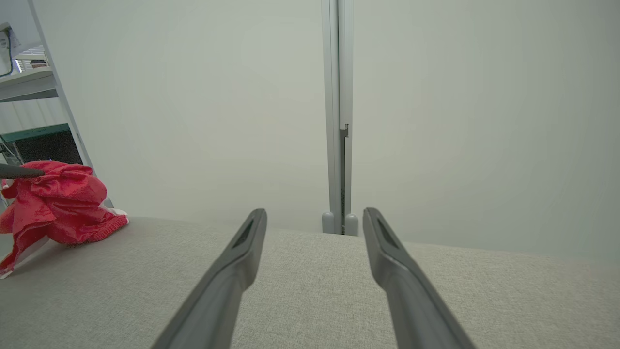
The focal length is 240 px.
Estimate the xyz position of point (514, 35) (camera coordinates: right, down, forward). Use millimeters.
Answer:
(409, -313, 452)

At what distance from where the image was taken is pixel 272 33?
0.582 meters

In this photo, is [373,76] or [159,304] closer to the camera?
[159,304]

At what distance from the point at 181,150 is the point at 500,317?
2.853 feet

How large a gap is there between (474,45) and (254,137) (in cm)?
56.6

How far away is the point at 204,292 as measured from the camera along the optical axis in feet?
0.216

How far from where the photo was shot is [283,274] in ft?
0.976

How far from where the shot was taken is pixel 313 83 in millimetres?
598

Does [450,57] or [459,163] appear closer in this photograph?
[450,57]

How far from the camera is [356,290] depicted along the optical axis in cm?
26.7

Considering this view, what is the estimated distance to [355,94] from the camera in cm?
57.9

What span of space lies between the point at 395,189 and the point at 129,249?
58.9cm

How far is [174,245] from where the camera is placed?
15.00 inches

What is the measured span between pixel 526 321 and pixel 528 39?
21.02 inches

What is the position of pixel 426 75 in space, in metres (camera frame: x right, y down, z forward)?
(0.260, -0.261, 0.522)

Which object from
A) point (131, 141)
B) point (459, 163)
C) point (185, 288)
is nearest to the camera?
point (185, 288)

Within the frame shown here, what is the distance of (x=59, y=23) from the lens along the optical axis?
28.67 inches
